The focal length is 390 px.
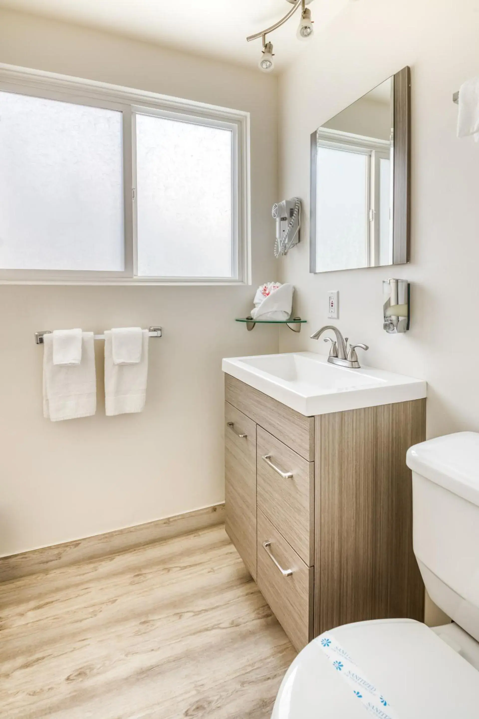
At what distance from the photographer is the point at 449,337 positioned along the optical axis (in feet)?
3.79

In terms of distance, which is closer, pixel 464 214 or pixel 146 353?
pixel 464 214

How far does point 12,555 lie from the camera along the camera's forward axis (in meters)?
1.70

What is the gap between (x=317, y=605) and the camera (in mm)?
1108

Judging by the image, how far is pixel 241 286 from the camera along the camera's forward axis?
2.05 m

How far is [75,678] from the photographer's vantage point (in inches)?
48.9

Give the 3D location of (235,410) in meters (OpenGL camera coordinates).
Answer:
(-0.02, -0.22, -1.65)

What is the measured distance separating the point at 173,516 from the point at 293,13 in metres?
2.19

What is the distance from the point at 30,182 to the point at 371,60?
1441mm

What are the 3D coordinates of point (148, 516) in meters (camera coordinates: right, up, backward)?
(-0.46, -0.79, -1.95)

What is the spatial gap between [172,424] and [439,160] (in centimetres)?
155

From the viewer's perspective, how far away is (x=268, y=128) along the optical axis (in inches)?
80.7

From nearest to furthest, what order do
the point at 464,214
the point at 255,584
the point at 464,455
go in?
1. the point at 464,455
2. the point at 464,214
3. the point at 255,584

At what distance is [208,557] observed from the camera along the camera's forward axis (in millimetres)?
1828

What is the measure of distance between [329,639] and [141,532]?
1313 mm

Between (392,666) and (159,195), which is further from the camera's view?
(159,195)

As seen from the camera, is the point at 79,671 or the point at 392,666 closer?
the point at 392,666

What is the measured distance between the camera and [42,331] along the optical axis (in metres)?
1.68

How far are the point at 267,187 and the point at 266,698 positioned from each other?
7.04 ft

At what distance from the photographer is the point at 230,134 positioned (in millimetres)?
2051

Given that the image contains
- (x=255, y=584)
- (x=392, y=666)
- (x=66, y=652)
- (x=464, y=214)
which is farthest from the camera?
(x=255, y=584)

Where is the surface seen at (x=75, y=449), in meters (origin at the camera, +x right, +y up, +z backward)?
(-0.76, -0.42, -1.78)

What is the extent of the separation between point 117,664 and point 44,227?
171 cm
